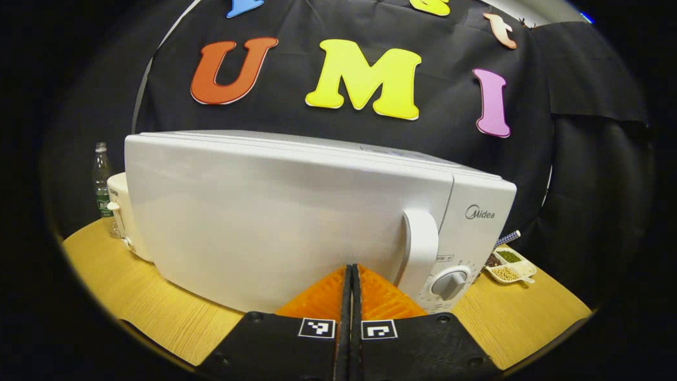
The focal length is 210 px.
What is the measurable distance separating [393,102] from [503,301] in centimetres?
61.4

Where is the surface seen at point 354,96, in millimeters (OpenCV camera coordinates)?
(40, -298, 515)

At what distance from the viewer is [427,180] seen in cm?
12.0

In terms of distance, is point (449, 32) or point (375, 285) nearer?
point (375, 285)

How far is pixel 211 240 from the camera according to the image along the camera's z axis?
14.1cm

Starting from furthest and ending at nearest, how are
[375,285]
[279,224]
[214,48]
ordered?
[214,48] > [279,224] > [375,285]

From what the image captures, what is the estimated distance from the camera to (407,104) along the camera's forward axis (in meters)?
0.517

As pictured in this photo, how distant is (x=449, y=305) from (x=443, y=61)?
727mm

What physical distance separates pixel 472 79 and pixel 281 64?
61.8 centimetres

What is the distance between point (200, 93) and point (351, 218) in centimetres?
67.7

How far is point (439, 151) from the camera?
538mm

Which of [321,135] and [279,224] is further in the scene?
[321,135]

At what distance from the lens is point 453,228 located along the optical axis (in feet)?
0.428

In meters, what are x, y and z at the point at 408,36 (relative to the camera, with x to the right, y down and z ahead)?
(0.218, -0.578, 0.461)

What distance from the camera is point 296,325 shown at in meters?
0.067

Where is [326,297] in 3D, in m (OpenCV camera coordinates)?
(-0.008, 0.069, 0.101)

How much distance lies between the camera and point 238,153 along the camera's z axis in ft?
0.382

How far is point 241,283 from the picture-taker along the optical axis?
0.158 meters

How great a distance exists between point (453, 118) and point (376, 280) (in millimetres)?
596

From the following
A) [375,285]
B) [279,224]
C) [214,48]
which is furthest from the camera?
[214,48]

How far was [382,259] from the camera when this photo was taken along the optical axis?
140mm

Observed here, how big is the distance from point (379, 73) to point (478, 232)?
565 millimetres
